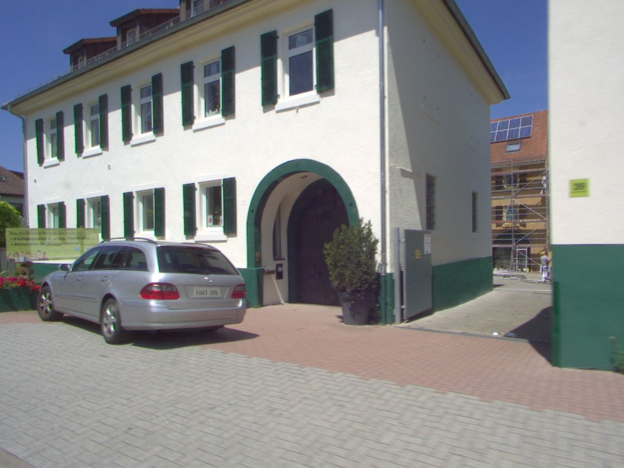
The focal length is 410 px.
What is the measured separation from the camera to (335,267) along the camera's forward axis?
8973 millimetres

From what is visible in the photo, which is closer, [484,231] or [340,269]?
[340,269]

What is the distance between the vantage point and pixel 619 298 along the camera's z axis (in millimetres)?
4605

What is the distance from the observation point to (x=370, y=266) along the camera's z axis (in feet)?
28.5

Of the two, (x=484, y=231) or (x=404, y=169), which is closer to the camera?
(x=404, y=169)

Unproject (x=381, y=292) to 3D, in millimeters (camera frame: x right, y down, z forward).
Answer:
(1559, 1265, 9189)

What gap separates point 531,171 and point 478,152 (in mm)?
21117

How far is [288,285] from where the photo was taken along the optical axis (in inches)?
502

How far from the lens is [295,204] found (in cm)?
1260

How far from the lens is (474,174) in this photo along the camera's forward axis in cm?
1569

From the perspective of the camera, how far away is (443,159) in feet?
40.9

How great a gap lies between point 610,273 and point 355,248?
4.63 m

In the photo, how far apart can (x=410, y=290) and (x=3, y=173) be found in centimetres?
4304

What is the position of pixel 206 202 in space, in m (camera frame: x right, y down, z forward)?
(-3.26, -0.94, 12.91)

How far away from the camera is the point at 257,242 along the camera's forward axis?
11.5 metres

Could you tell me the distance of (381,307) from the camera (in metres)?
9.17

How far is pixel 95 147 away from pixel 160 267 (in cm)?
1325

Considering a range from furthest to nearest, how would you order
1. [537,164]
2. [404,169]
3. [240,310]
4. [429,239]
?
[537,164] → [429,239] → [404,169] → [240,310]

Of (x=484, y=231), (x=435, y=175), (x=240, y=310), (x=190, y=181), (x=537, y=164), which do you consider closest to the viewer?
(x=240, y=310)

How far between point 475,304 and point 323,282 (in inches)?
222

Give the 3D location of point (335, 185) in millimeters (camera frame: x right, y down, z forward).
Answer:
(563, -1131, 9984)

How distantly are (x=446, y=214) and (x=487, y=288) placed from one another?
236 inches
